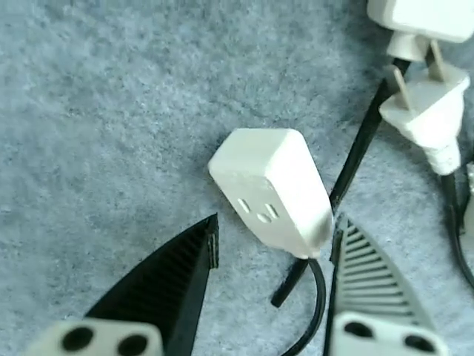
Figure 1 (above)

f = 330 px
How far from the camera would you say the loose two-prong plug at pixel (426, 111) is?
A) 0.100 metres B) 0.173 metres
A
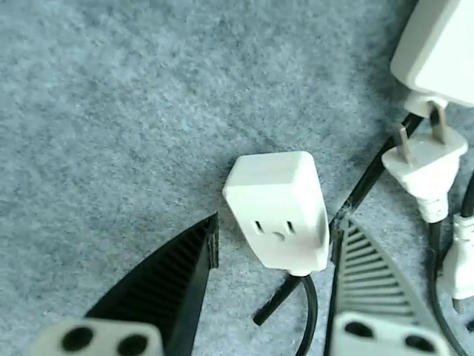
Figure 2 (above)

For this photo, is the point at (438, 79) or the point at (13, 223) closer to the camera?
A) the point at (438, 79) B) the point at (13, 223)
A
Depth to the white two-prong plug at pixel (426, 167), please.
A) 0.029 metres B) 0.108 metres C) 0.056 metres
B
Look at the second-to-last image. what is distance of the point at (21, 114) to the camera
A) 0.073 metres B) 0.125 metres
B
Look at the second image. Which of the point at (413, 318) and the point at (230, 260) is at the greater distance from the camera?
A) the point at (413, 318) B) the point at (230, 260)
B
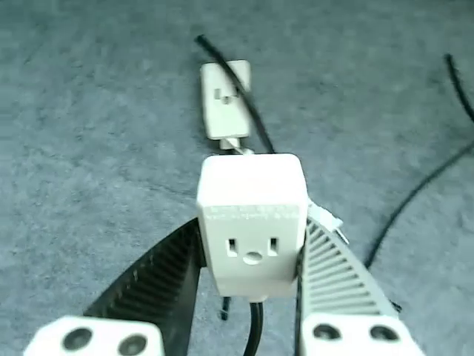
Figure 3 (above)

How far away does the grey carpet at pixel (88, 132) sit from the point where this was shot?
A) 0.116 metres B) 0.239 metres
B
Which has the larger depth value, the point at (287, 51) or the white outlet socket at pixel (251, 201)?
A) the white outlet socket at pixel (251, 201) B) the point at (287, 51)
B
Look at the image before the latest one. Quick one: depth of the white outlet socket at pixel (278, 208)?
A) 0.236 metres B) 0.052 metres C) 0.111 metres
C
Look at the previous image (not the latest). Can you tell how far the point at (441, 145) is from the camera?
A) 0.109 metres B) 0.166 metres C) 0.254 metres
A
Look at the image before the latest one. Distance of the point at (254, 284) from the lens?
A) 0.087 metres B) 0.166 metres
B
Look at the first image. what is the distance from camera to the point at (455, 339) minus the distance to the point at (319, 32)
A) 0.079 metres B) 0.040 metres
A
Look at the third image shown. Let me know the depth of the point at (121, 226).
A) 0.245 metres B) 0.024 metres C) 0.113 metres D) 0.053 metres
A
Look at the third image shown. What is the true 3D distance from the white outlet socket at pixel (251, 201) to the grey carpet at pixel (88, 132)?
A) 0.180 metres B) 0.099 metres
A
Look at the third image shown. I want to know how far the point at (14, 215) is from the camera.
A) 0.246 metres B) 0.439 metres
A
